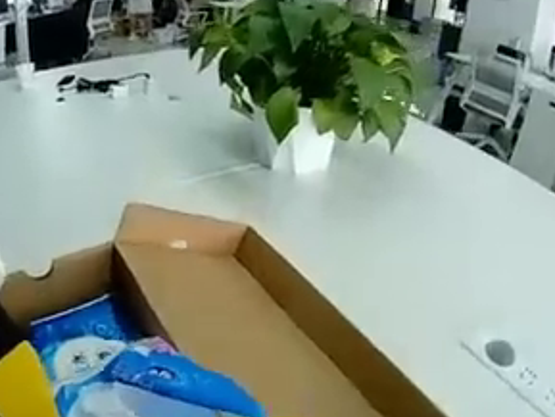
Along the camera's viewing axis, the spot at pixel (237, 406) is 125 millimeters out.
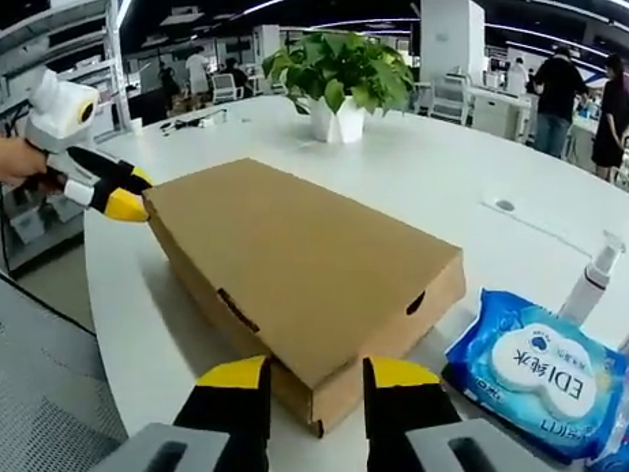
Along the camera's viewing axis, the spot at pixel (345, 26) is 5278 millimeters out.
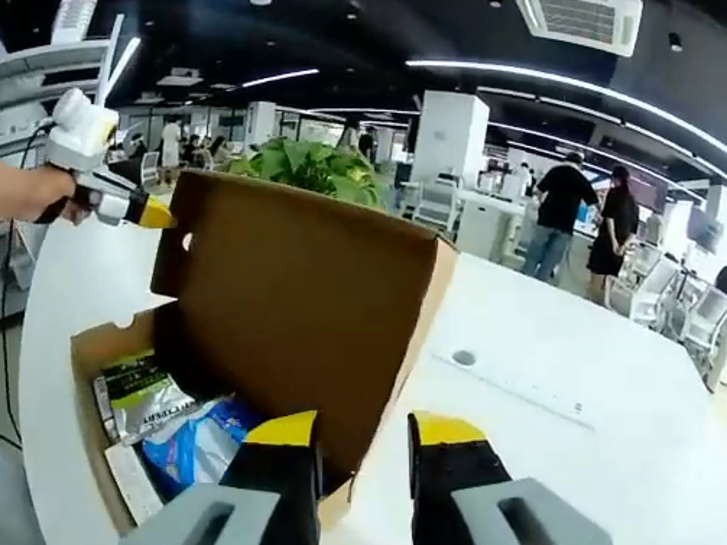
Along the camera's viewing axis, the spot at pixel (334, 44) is 3480 millimeters out.
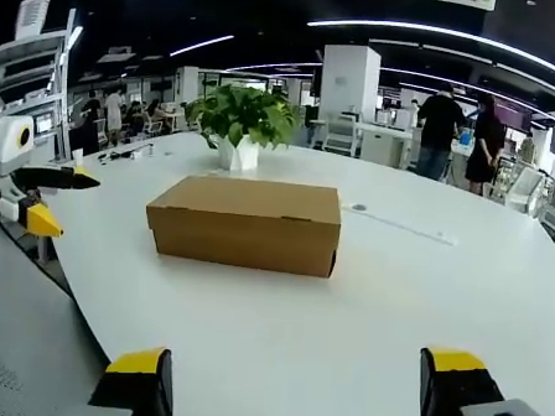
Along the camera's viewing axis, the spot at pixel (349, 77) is 5124 millimeters out.
